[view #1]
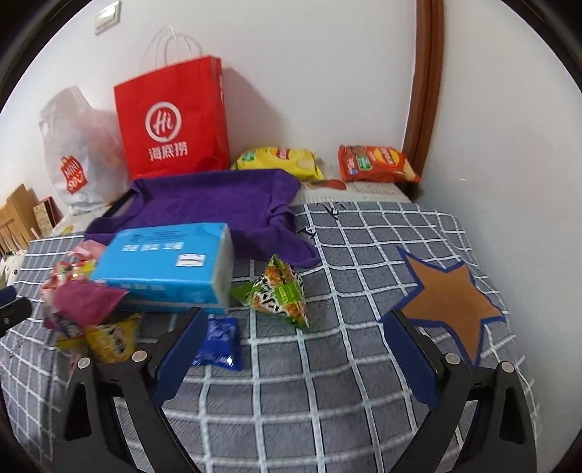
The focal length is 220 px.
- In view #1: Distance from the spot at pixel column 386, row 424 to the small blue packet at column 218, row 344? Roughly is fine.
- ~152mm
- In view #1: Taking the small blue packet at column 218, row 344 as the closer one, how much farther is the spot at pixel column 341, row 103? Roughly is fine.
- ~274mm
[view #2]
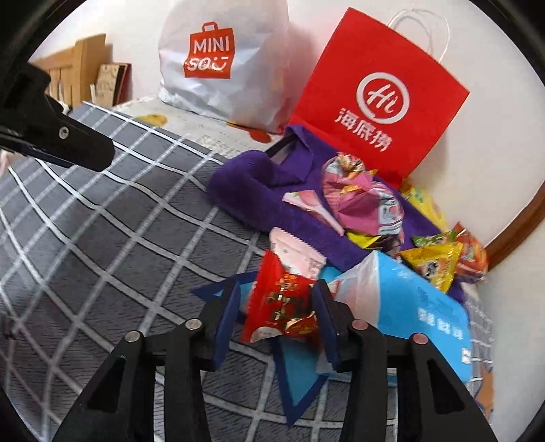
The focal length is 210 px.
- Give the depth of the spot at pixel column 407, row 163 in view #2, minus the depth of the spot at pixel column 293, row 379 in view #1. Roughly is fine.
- 126mm
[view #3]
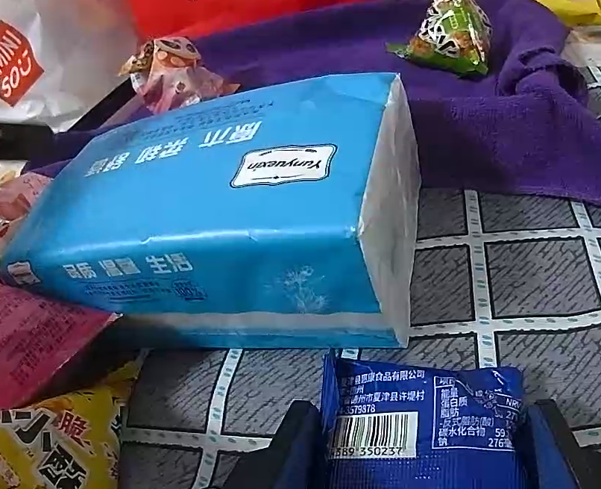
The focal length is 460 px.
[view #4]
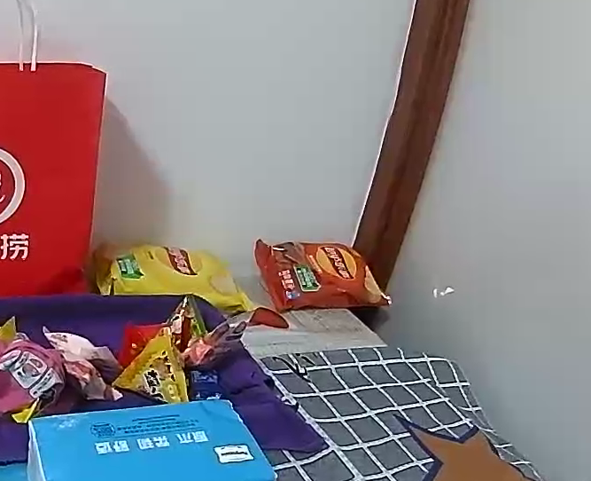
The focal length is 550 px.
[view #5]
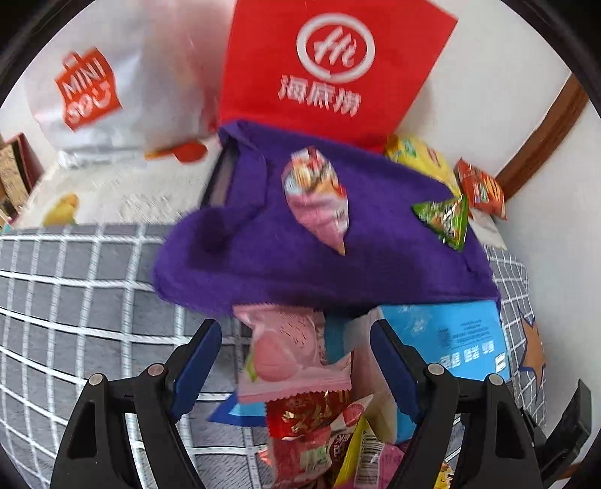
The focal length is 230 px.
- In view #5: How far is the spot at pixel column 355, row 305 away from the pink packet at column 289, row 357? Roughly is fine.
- ~68mm
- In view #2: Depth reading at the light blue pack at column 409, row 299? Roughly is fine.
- ~116mm
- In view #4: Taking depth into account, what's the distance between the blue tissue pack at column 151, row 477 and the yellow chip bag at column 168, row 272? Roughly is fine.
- ~351mm
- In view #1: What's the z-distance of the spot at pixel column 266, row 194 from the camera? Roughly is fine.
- ~389mm
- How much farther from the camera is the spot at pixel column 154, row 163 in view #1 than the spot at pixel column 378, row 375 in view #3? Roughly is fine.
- 270mm
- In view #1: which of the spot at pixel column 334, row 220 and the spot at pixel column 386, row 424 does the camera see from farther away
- the spot at pixel column 334, row 220
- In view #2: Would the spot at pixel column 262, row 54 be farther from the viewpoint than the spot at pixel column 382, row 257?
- yes
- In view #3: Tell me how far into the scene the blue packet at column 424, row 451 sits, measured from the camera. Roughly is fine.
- ~96mm
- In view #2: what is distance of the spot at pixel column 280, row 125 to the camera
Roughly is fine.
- ~347mm
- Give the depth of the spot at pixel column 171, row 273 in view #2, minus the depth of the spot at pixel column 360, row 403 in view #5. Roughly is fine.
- 27mm
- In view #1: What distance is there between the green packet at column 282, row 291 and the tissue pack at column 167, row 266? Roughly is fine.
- ~107mm
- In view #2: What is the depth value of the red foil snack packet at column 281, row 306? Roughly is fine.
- ~112mm
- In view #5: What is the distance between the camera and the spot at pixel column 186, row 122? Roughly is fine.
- ~220mm
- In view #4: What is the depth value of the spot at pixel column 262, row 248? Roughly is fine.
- ~779mm
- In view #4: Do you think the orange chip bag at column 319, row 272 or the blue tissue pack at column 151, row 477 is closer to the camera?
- the blue tissue pack
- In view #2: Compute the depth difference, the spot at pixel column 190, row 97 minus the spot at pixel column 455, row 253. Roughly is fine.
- ~107mm
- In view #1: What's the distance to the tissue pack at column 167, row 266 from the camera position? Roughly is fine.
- ~179mm
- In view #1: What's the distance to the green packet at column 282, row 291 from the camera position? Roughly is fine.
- ~185mm
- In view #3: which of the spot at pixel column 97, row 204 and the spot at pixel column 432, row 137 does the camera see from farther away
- the spot at pixel column 432, row 137
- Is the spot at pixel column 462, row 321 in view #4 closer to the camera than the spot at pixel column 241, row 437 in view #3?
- no
